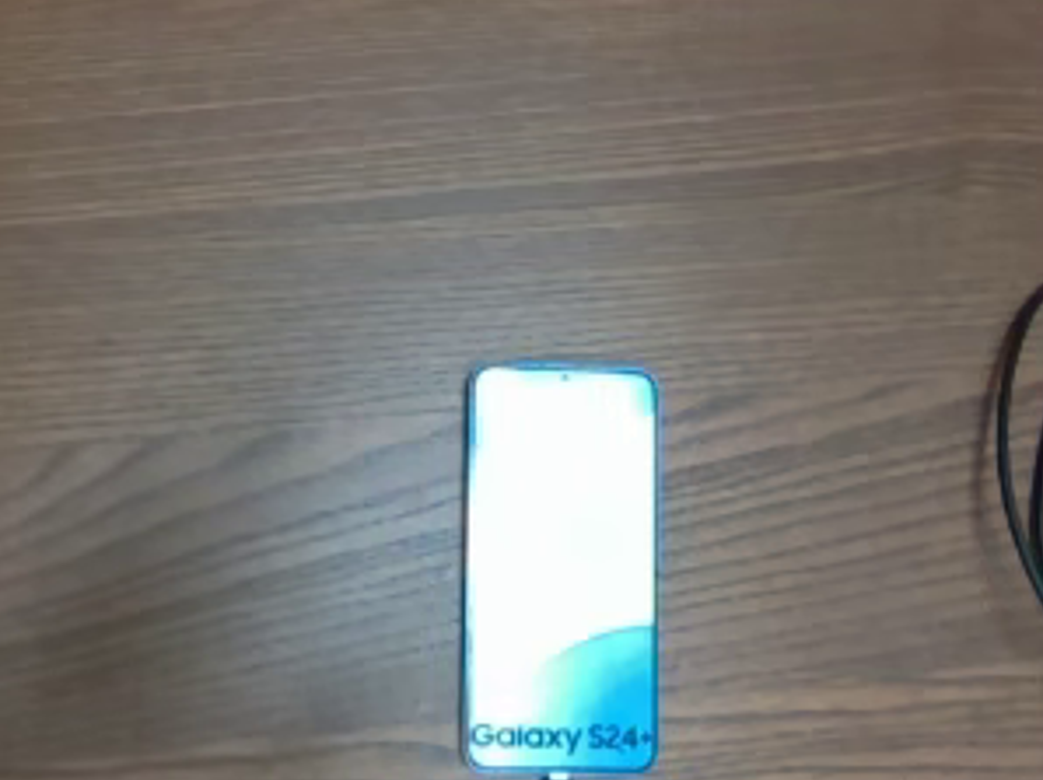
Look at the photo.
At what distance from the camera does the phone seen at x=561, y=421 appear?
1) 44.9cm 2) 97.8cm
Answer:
1) 44.9cm
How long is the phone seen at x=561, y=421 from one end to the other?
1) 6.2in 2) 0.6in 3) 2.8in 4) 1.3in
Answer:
1) 6.2in
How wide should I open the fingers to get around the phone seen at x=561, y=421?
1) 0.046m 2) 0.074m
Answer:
2) 0.074m
